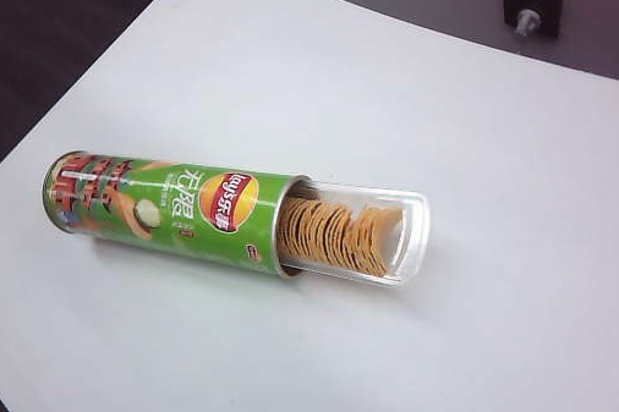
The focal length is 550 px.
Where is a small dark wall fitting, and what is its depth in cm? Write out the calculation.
Location: (532, 4)
Opposite edges: (503, 5), (561, 14)
Span in pixels = √((561 - 503)² + (14 - 5)²) = 59 px
Physical span ≈ 8.7 cm
Depth = focal length · physical span / span in pixels = 550 · 8.7 / 59 = 81.1 cm
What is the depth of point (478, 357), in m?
0.329
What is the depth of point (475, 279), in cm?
35.2
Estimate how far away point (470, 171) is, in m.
0.389
